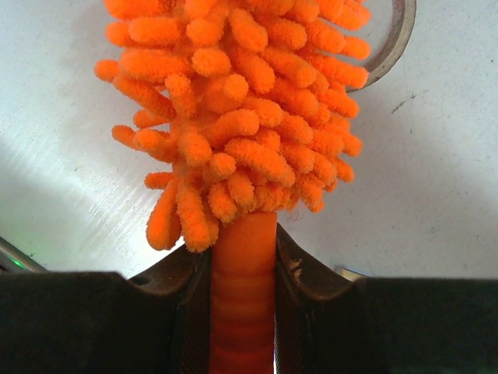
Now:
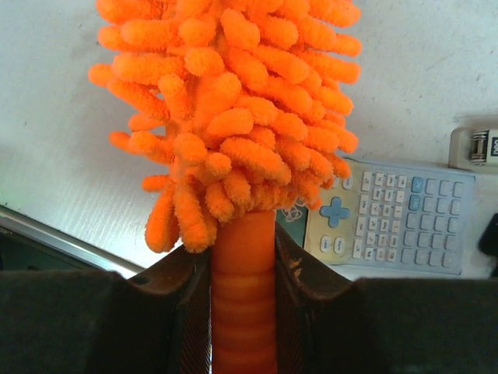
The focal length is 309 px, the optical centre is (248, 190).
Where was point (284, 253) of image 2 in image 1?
on the gripper
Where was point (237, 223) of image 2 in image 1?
moved
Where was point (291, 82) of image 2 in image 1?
moved
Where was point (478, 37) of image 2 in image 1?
out of view
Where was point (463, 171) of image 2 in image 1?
out of view
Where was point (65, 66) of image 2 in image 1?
hidden
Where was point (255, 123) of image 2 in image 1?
moved
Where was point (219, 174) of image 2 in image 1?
moved
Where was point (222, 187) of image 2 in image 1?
moved
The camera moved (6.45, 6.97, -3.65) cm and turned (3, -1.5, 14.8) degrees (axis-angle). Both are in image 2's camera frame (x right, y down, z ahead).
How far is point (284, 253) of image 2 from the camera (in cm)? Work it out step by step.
In image 1: it moves with the camera, so can't triangulate
Depth by eye ≈ 9.8 cm
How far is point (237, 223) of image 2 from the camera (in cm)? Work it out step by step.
In image 1: it moved, so can't triangulate
Depth by eye ≈ 9.8 cm
